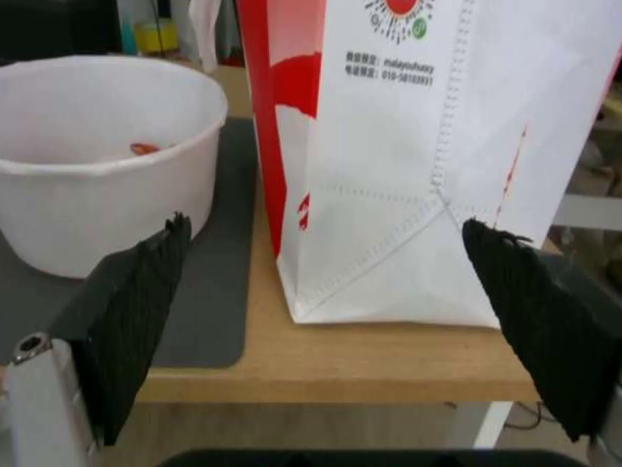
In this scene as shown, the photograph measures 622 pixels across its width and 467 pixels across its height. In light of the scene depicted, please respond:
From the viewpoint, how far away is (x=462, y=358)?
28.5cm

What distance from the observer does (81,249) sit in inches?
10.49

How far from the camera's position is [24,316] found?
26.0 cm

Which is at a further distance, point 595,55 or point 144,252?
point 595,55

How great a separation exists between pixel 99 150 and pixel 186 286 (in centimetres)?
21.0

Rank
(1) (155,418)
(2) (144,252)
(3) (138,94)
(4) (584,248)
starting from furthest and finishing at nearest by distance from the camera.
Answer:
(4) (584,248), (1) (155,418), (3) (138,94), (2) (144,252)

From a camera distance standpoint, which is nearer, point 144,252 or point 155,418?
point 144,252

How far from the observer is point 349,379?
264mm

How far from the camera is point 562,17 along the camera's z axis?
203 millimetres

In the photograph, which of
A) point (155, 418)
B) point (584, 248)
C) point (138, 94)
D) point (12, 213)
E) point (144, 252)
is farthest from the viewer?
point (584, 248)

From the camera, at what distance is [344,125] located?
0.737 feet

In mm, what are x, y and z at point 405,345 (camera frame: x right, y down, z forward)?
(81, 71, 290)

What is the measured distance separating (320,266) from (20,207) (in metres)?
0.225

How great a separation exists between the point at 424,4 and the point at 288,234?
6.00 inches

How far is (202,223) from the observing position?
0.353 metres

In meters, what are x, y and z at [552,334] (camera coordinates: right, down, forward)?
(0.062, 0.019, 0.087)

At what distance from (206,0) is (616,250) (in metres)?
2.215

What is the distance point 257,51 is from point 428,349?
0.229 meters

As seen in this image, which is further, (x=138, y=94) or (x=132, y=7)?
(x=132, y=7)

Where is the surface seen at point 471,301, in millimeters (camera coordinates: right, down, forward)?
(134, 42, 284)

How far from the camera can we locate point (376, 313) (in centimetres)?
28.6

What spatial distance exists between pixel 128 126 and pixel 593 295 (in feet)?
1.520

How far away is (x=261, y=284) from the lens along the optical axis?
1.063 feet
